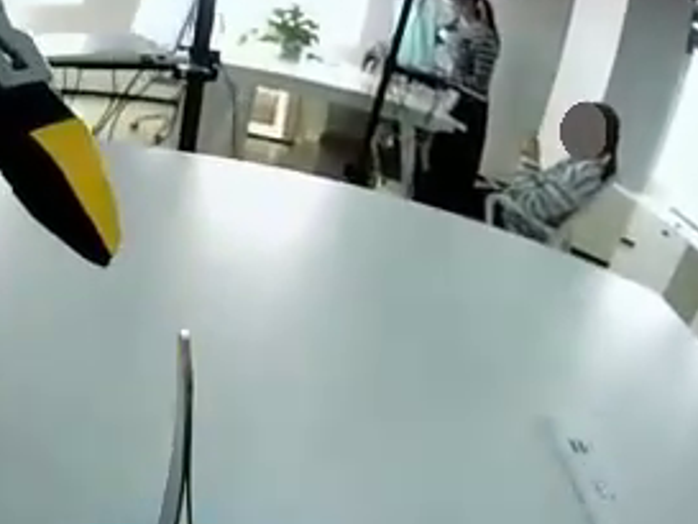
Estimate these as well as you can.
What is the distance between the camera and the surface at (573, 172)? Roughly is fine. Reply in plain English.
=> In camera coordinates, the surface at (573, 172) has a depth of 1873 mm.
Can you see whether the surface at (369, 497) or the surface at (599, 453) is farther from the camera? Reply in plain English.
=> Comparing the surface at (369, 497) with the surface at (599, 453), the object at greater depth is the surface at (599, 453).
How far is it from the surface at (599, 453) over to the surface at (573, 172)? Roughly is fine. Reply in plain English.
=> A straight line from the surface at (599, 453) to the surface at (573, 172) would be 1687 mm long.
